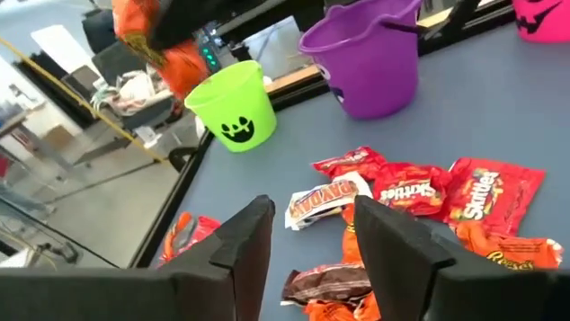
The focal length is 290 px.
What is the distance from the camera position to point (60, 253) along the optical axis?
2.44 meters

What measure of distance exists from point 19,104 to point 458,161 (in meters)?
5.25

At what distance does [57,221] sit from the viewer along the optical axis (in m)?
3.17

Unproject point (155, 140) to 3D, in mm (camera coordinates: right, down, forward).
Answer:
(-1563, -238, 3513)

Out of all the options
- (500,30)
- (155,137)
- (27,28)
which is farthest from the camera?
(27,28)

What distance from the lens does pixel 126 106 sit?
2725 mm

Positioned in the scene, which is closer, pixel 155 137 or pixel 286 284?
pixel 286 284

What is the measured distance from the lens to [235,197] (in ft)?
1.43

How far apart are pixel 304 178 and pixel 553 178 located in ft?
0.83

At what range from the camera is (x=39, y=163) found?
4.05 m

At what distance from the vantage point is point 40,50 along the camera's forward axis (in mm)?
4200

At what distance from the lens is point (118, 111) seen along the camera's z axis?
2732 mm

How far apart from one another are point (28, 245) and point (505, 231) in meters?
3.48

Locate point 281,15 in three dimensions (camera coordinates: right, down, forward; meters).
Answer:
(-0.010, -0.459, 0.925)

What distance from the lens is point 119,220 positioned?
2.51 meters

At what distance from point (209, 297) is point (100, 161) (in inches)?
190.81

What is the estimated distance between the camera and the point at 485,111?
0.34 meters

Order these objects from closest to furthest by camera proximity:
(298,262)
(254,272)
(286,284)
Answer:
(254,272), (286,284), (298,262)

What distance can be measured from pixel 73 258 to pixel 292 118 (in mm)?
2658

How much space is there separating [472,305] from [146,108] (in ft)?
10.15

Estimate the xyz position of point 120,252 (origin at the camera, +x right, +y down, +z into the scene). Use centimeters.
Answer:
(-121.2, 67.5, 212.9)

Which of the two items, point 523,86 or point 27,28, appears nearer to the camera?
point 523,86
